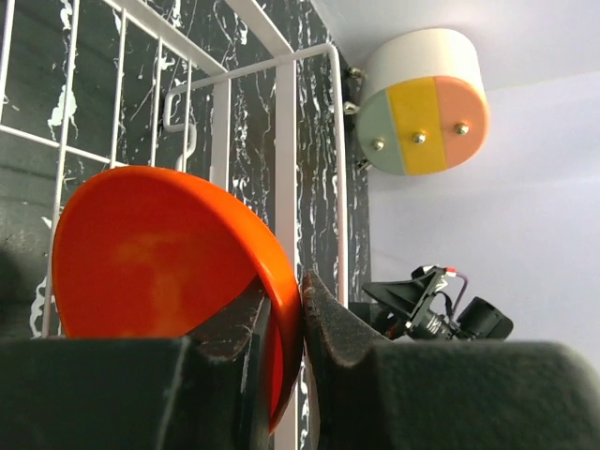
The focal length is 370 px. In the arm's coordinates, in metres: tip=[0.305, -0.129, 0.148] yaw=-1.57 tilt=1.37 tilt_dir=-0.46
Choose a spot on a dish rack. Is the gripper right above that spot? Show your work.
Dish rack: pixel (286, 236)
Going straight down, the gripper lands at: (218, 275)
Gap right in the image: about 0.064 m
Gap up in the image: about 0.028 m
Image right, in the arm's axes = (cos(yaw), sin(yaw)) = (cos(-1.57), sin(-1.57)) = (0.001, -1.000)
Image up, in the arm's axes = (-sin(yaw), cos(yaw)) = (1.000, 0.001)
Move = gap right * image right + gap up * image up = 0.064 * (0.001, -1.000) + 0.028 * (1.000, 0.001) = (0.028, -0.064) m
Goal = tip + move = (0.305, -0.129) + (0.028, -0.064) = (0.333, -0.193) m
Distance to move = sqrt(0.028^2 + (-0.064)^2) = 0.070 m
Lined up (within 0.02 m)? 0.070 >= 0.02, so no
